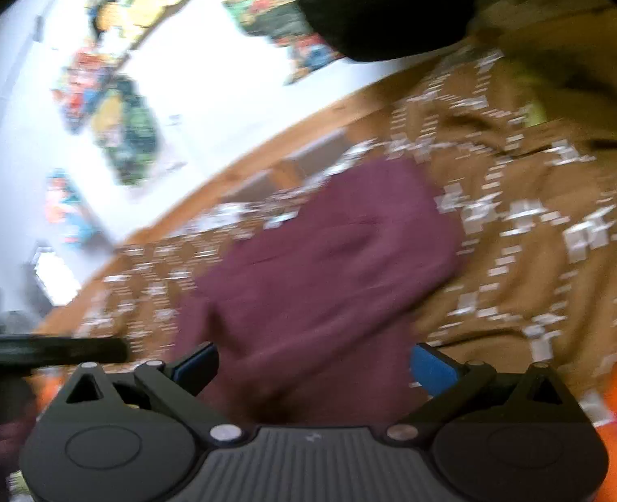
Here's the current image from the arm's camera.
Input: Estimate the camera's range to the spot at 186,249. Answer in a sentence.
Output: In camera coordinates, the spot at 186,249 has a depth of 61.2 centimetres.
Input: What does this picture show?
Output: A maroon piece of clothing or cloth is draped over a wooden-framed seat with a brown and white patterned cover, with colourful pictures on the white wall behind and a black gripper in the foreground.
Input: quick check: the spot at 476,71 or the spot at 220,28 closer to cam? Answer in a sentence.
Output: In the comparison between the spot at 476,71 and the spot at 220,28, the closer to the camera is the spot at 476,71.
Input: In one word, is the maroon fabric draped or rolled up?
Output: Draped
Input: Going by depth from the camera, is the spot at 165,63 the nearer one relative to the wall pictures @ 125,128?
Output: yes
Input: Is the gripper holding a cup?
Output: No, it isn't.
